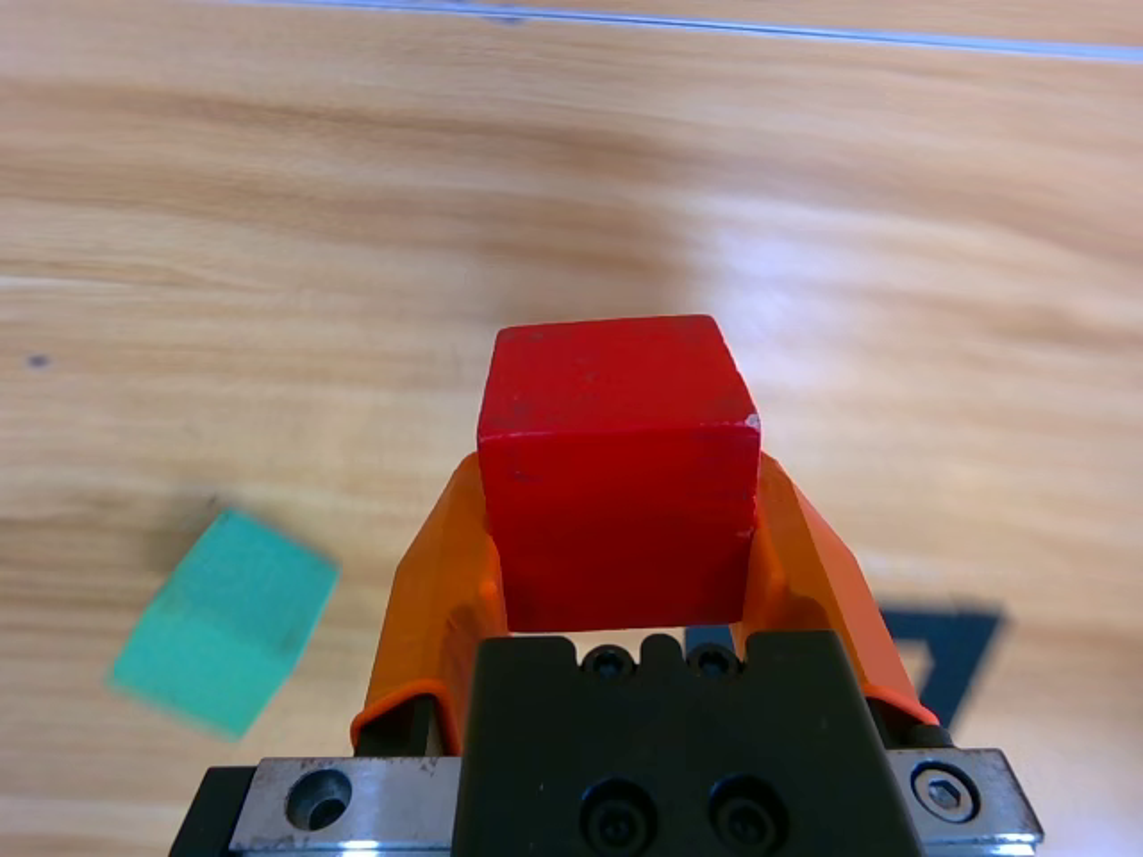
Input: What is the direct line distance between the red cube located at x=617, y=463 and the green cube located at x=225, y=620?
Output: 13.3 centimetres
Input: Hey, how wide's the green cube located at x=225, y=620?
Output: 3.9 centimetres
